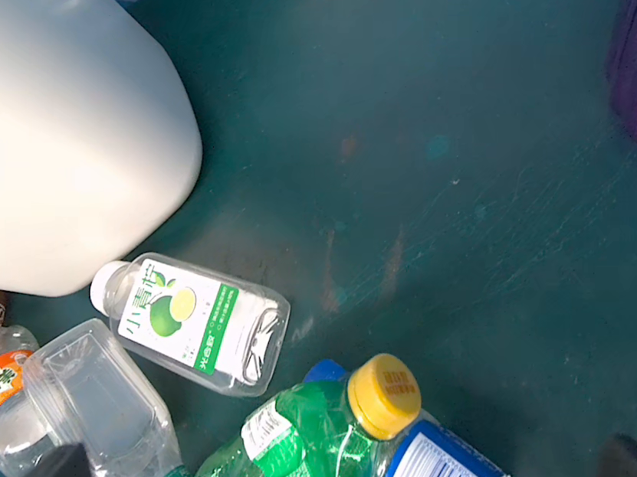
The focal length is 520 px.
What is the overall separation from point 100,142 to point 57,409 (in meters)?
0.163

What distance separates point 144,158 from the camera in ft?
1.240

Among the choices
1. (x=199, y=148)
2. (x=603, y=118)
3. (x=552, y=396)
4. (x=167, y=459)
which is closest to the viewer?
(x=552, y=396)

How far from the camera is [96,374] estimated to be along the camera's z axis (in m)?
0.352

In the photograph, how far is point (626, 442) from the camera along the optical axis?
0.303 feet

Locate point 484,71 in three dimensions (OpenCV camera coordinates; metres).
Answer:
(0.115, -0.109, 0.345)

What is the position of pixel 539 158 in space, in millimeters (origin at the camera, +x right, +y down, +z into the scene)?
(137, -48, 313)

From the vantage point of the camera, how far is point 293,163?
400 millimetres

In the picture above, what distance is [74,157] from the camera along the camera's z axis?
1.103ft

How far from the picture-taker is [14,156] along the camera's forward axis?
31.0cm

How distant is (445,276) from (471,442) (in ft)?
0.285

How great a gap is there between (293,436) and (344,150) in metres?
0.192

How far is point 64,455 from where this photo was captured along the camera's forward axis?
0.096 meters

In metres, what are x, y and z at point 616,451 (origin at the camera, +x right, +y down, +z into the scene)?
(0.052, 0.034, 0.093)

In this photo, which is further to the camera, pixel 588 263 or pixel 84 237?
pixel 84 237

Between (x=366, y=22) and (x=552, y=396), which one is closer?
(x=552, y=396)

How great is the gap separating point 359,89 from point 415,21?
65mm

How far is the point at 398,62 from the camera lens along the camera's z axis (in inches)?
14.98

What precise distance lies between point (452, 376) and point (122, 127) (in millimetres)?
263

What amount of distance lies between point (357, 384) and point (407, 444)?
0.046 meters

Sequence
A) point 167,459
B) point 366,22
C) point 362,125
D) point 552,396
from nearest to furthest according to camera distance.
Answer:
point 552,396 → point 167,459 → point 362,125 → point 366,22

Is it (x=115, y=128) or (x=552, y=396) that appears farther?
(x=115, y=128)

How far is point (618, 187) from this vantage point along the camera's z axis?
287 millimetres
